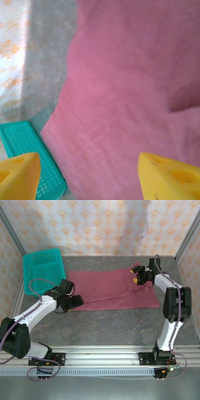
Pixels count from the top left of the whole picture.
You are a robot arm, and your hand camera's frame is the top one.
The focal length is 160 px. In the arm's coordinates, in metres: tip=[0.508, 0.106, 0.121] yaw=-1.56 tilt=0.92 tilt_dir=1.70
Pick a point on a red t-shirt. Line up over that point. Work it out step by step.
Red t-shirt: at (120, 92)
Where the gripper would land: (175, 104)
Error right in the image ≈ -0.061 m
Error up in the image ≈ -0.013 m (as if seen from straight overhead; perspective puts the point's pixel above the landing spot)
Image right, in the arm's axes = (cos(yaw), sin(yaw)) = (cos(-1.56), sin(-1.56)) = (0.011, -1.000)
Image up, in the arm's axes = (-sin(yaw), cos(yaw)) = (1.000, 0.011)
Move = error right × image right + error up × image up = -0.061 × (0.011, -1.000) + (-0.013) × (1.000, 0.011) = (-0.014, 0.061) m
New position = tip + move = (0.508, 0.106) + (-0.014, 0.061) = (0.494, 0.167) m
Distance to move = √((-0.014)² + 0.061²) = 0.063 m
Lined up before the move (within 0.02 m)? 0.063 ≥ 0.02, so no
